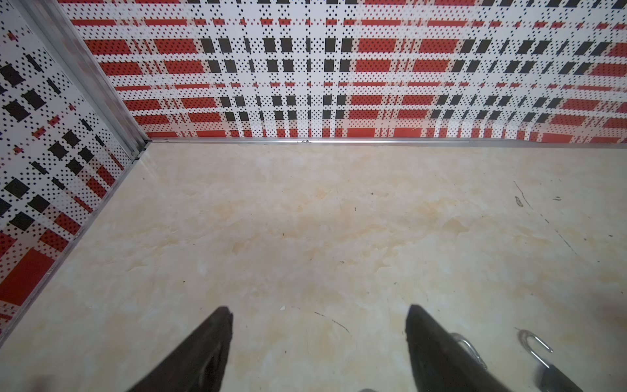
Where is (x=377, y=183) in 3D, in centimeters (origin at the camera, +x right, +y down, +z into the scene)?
(11.5, -1.9, 42.2)

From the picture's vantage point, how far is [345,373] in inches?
9.63

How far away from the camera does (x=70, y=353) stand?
25.3 centimetres

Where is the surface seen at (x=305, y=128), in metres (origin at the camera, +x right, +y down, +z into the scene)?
(-0.030, -0.147, 0.534)

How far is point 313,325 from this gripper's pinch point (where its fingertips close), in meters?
0.206

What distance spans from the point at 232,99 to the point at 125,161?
281 mm

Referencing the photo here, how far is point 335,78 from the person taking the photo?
0.450 meters

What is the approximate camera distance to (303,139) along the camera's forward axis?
1.700ft

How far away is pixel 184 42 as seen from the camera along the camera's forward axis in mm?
389

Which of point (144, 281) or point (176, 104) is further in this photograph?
point (176, 104)

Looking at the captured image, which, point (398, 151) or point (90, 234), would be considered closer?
point (90, 234)

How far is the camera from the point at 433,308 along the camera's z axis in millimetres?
287

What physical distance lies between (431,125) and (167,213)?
23.01 inches

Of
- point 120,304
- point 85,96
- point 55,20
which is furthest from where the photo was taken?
point 85,96

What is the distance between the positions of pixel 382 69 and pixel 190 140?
0.454 m

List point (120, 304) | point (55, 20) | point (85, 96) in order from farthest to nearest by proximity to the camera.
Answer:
point (85, 96) → point (55, 20) → point (120, 304)

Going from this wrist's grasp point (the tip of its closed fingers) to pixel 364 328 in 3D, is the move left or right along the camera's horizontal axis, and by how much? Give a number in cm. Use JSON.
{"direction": "right", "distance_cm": 5.8}

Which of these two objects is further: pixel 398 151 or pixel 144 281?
pixel 398 151

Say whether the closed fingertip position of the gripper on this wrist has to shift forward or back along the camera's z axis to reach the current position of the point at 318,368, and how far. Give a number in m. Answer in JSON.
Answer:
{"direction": "forward", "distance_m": 0.153}

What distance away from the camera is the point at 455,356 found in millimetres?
66

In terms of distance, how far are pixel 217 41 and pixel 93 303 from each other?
1.362 feet

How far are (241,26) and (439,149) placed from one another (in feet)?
1.473

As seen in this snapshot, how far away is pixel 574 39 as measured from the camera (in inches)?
15.82

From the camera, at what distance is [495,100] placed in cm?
49.3

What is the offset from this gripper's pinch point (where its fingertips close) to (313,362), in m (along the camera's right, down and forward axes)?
(-0.004, 0.128, 0.157)

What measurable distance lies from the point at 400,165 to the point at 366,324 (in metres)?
0.294

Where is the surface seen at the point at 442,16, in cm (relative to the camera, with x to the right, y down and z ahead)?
(21.2, -28.3, 37.6)
